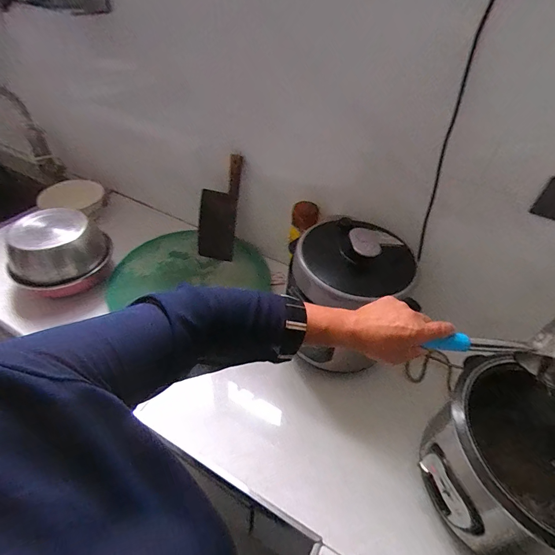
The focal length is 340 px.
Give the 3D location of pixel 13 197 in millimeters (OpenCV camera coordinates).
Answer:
(-983, -299, 1281)

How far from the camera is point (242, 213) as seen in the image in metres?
1.034

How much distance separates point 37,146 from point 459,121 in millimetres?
1543

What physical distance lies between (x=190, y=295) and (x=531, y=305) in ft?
2.303

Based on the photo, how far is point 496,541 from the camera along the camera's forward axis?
55.3cm

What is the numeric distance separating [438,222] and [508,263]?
164 mm

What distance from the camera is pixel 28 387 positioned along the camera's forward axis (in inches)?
8.25

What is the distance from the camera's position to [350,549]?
24.04 inches

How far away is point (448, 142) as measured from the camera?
66.1 centimetres

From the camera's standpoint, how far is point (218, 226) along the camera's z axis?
1047mm

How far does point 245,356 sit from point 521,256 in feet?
2.077

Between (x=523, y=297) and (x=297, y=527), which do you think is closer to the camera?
(x=297, y=527)

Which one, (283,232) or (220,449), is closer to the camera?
(220,449)

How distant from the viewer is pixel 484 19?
53.5 cm

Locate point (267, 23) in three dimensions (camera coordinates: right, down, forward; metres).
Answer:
(-0.017, -0.413, 0.558)

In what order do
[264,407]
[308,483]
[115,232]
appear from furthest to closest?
1. [115,232]
2. [264,407]
3. [308,483]

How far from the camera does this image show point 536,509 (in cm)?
55.5

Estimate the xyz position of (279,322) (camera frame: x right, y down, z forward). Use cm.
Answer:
(0.3, 5.4, 41.7)

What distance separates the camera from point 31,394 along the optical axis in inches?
8.23

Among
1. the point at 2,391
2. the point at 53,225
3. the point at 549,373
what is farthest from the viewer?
the point at 53,225

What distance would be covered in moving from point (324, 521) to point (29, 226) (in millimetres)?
954

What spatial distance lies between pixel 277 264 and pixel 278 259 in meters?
0.017

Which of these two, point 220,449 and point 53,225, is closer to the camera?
point 220,449
